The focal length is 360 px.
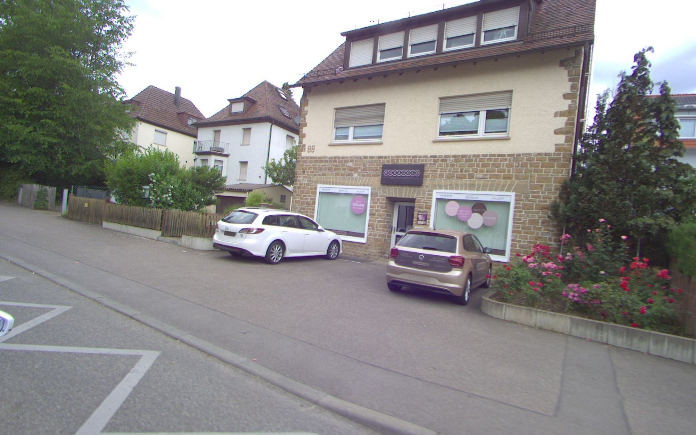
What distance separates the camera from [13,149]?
17.6m

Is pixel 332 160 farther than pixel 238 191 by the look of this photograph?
No

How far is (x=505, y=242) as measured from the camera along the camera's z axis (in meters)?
11.2

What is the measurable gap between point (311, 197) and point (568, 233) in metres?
9.31

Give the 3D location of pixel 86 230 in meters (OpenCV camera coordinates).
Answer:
(-9.45, 0.10, 12.83)

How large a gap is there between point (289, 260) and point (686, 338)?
30.2ft

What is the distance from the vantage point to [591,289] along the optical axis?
242 inches

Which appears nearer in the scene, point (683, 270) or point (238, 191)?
point (683, 270)

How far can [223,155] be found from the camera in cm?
3190

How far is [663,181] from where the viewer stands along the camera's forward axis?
8.39m

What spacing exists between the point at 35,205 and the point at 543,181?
22.6m

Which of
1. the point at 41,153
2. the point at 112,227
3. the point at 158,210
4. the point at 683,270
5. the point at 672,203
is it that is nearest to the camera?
the point at 683,270

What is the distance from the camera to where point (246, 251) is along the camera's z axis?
9.24 meters

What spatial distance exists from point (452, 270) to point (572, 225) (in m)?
4.73

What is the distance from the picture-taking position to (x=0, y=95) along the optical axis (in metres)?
18.9

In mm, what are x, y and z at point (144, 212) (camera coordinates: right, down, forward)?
(-7146, -505, 12469)

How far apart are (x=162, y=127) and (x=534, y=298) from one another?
3791cm

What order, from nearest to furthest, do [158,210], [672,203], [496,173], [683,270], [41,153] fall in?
[683,270]
[672,203]
[496,173]
[158,210]
[41,153]

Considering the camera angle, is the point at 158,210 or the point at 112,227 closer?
the point at 158,210

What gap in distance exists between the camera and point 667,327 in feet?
20.5

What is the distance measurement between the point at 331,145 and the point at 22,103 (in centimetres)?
1692

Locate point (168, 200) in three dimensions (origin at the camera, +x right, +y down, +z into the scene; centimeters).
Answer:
(-626, -89, 1240)

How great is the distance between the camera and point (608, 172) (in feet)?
32.0
